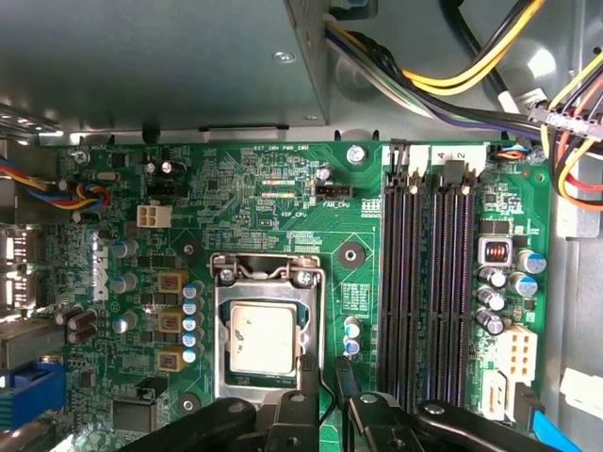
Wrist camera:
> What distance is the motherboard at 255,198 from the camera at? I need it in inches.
~7 inches
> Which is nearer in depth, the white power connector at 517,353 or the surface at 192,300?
the white power connector at 517,353
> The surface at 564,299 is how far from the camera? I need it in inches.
~7 inches
